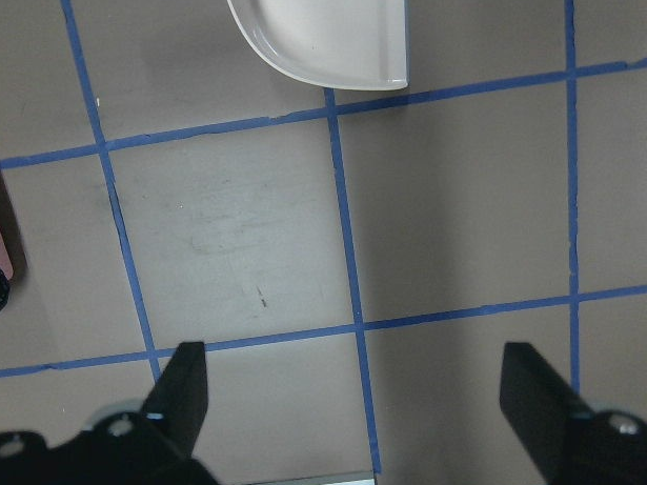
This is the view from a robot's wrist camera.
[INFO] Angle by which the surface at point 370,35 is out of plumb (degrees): 89 degrees
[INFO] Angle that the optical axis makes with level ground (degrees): 81 degrees
